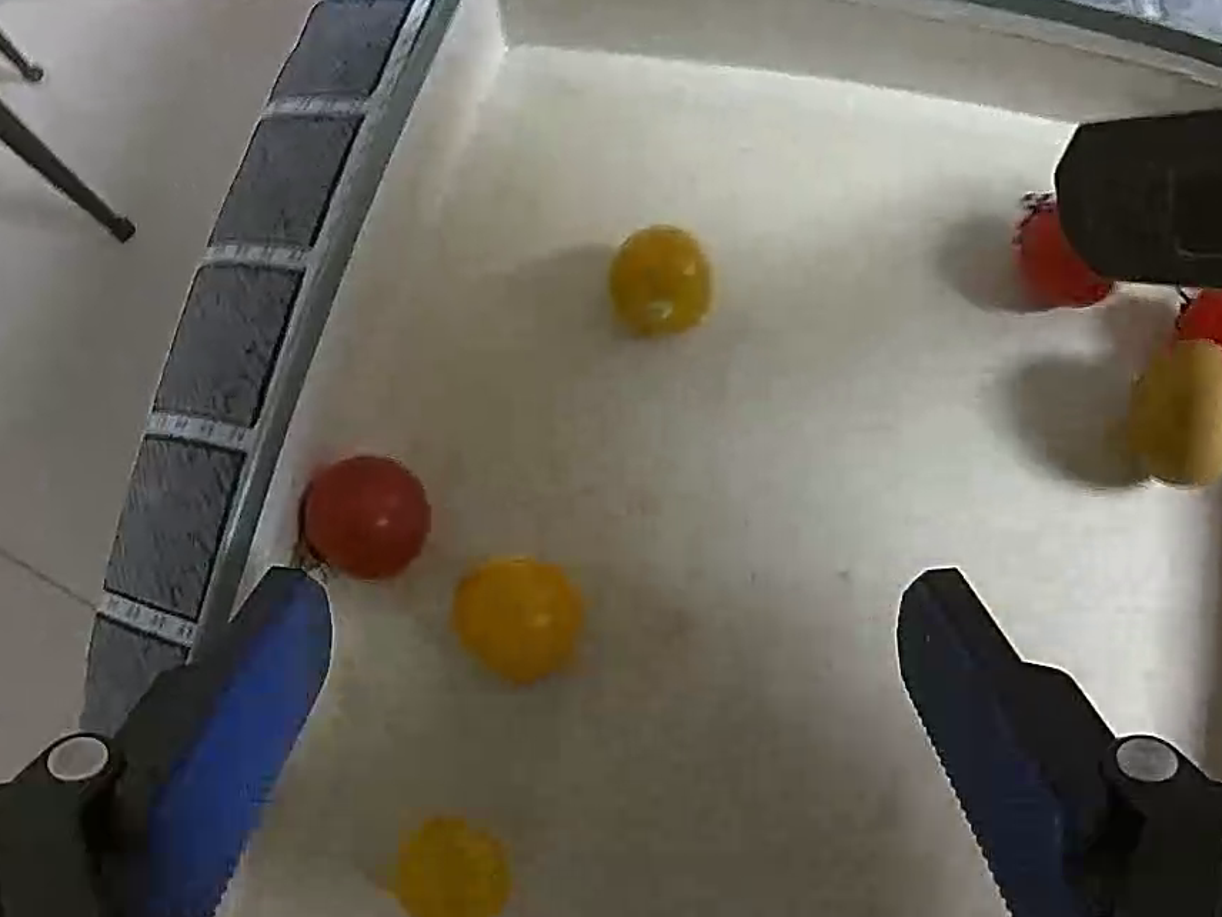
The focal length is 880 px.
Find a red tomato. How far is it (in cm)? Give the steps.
Position in the image: (361, 512)
Endpoints: (341, 571), (390, 458)
Apparent span = sqrt((390 - 341)**2 + (571 - 458)**2) = 123 px
True span ~ 2.2 cm
Distance from the camera = focal length * true span / apparent span = 880 * 2.2 / 123 = 15.7 cm
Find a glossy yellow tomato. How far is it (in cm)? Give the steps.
Position in the image: (520, 614)
Endpoints: (473, 569), (565, 661)
Apparent span = sqrt((565 - 473)**2 + (661 - 569)**2) = 130 px
True span ~ 2.1 cm
Distance from the camera = focal length * true span / apparent span = 880 * 2.1 / 130 = 14.2 cm
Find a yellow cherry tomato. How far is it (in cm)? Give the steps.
Position in the image: (663, 286)
Endpoints: (660, 226), (660, 334)
Apparent span = 334 - 226 = 108 px
True span ~ 2.0 cm
Distance from the camera = focal length * true span / apparent span = 880 * 2.0 / 108 = 16.3 cm
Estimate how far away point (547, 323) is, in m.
0.174
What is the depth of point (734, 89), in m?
0.194
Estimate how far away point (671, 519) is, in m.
0.155
